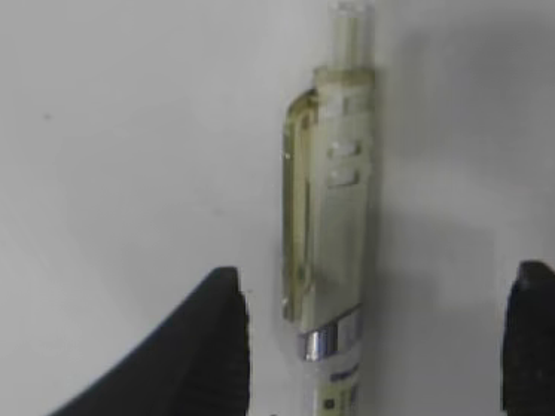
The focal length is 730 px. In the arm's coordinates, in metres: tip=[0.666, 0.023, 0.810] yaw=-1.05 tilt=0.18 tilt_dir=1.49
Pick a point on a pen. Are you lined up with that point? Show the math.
Pen: at (329, 293)
Spot straight below the gripper: (381, 243)
Error right in the picture: about -0.008 m
Error up in the picture: about -0.006 m
Picture right, in the arm's axes = (cos(yaw), sin(yaw)) = (cos(-1.05), sin(-1.05)) = (0.498, -0.867)
Picture up, in the arm's axes = (-sin(yaw), cos(yaw)) = (0.867, 0.498)
Move = error right * picture right + error up * picture up = -0.008 * (0.498, -0.867) + (-0.006) * (0.867, 0.498) = (-0.009, 0.004) m
Target = tip + move = (0.666, 0.023) + (-0.009, 0.004) = (0.657, 0.027) m
Distance to move = sqrt((-0.009)^2 + 0.004^2) = 0.010 m
Lined up (within 0.02 m)? 0.010 < 0.02, so yes
